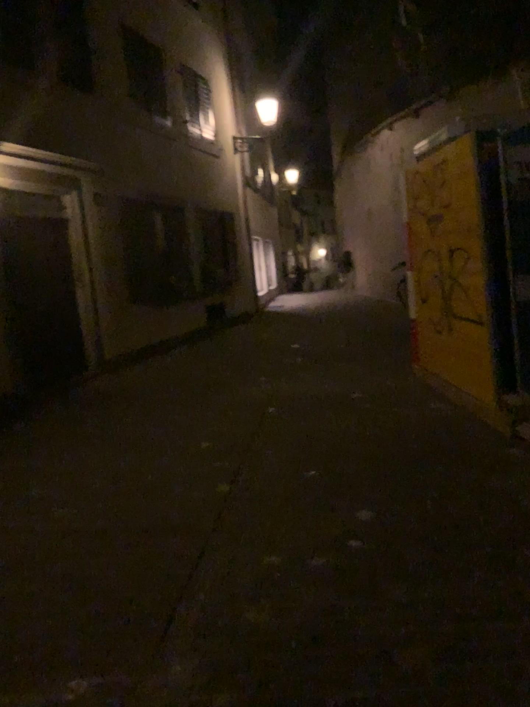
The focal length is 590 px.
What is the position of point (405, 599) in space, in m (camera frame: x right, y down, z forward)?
(0.60, 1.07, 2.50)

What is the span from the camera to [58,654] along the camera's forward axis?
2.41 m

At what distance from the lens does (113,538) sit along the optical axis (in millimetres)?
3385

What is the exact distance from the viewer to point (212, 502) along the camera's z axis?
149 inches

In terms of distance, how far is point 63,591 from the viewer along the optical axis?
2879 mm

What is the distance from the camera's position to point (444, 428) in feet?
15.3

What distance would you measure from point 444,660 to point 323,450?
2.48 m

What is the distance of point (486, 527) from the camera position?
3002mm

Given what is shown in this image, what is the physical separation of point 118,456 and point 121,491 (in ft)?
2.61

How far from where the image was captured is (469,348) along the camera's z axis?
4.91 metres

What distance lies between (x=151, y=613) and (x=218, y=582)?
34 cm

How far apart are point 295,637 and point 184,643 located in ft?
1.47

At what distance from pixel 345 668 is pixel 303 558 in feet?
2.74

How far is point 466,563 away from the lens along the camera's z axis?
2701mm

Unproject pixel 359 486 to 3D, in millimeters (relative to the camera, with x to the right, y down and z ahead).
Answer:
(603, 890, 3771)

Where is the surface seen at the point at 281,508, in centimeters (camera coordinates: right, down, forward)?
(11, 98, 358)

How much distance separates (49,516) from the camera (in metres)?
3.74
